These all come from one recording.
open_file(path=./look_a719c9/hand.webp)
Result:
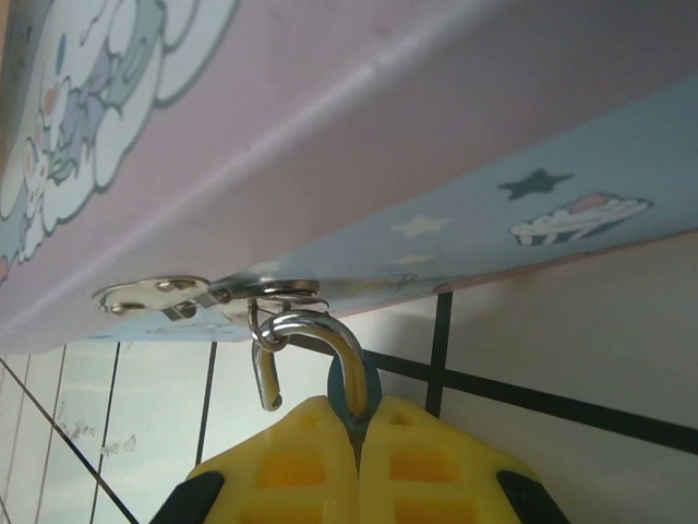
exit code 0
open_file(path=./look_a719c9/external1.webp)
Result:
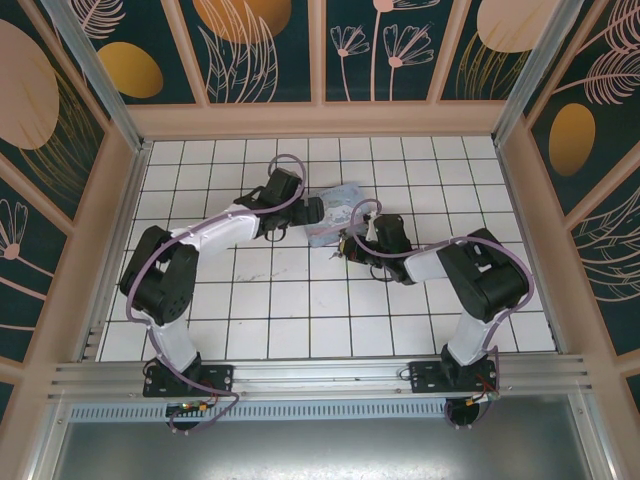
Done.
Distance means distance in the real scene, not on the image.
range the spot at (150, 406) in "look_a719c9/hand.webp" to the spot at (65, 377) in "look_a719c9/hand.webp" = 13.8 cm.
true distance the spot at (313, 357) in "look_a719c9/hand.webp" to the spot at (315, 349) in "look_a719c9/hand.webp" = 0.3 cm.
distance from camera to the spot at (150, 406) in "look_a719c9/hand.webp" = 20.0 cm.
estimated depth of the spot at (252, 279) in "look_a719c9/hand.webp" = 6.8 cm.
